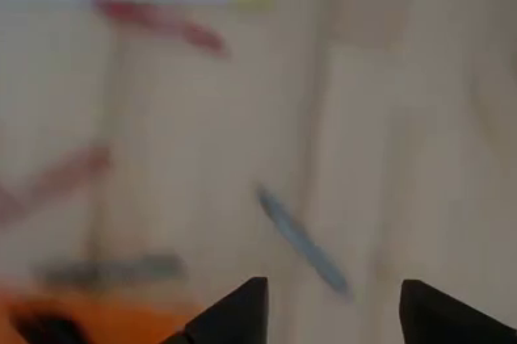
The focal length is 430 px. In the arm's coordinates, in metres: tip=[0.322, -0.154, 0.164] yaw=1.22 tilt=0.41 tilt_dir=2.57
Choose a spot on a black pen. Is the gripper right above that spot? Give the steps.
Black pen: at (58, 342)
Where the gripper would land: (295, 272)
Error right in the image ≈ -0.151 m
Error up in the image ≈ -0.042 m
Image right, in the arm's axes = (cos(yaw), sin(yaw)) = (cos(1.22), sin(1.22)) = (0.344, 0.939)
Image up, in the arm's axes = (-sin(yaw), cos(yaw)) = (-0.939, 0.344)
Move = error right × image right + error up × image up = -0.151 × (0.344, 0.939) + (-0.042) × (-0.939, 0.344) = (-0.013, -0.156) m
Goal = tip + move = (0.322, -0.154) + (-0.013, -0.156) = (0.309, -0.310) m
Distance to move = √((-0.013)² + (-0.156)²) = 0.157 m
Lined up (within 0.02 m)? 0.157 ≥ 0.02, so no
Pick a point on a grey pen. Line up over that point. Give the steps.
Grey pen: at (303, 239)
Where the gripper would land: (295, 272)
Error right in the image ≈ 0.005 m
Error up in the image ≈ 0.022 m
Image right, in the arm's axes = (cos(yaw), sin(yaw)) = (cos(1.22), sin(1.22)) = (0.344, 0.939)
Image up, in the arm's axes = (-sin(yaw), cos(yaw)) = (-0.939, 0.344)
Move = error right × image right + error up × image up = 0.005 × (0.344, 0.939) + 0.022 × (-0.939, 0.344) = (-0.019, 0.012) m
Goal = tip + move = (0.322, -0.154) + (-0.019, 0.012) = (0.303, -0.142) m
Distance to move = √((-0.019)² + 0.012²) = 0.022 m
Lined up before moving (within 0.02 m)? 0.022 ≥ 0.02, so no
